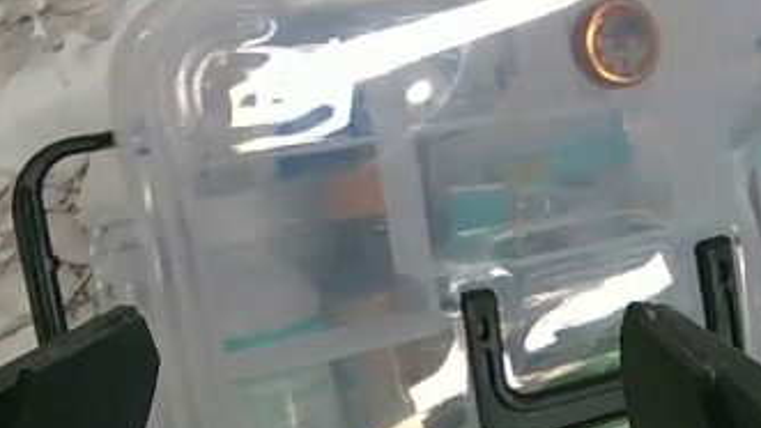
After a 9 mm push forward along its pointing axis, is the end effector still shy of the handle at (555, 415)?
Yes.
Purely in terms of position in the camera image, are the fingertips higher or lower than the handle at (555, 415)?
Higher.
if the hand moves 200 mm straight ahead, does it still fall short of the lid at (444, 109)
No.
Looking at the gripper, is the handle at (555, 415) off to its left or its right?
Right.
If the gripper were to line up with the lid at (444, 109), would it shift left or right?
Right.
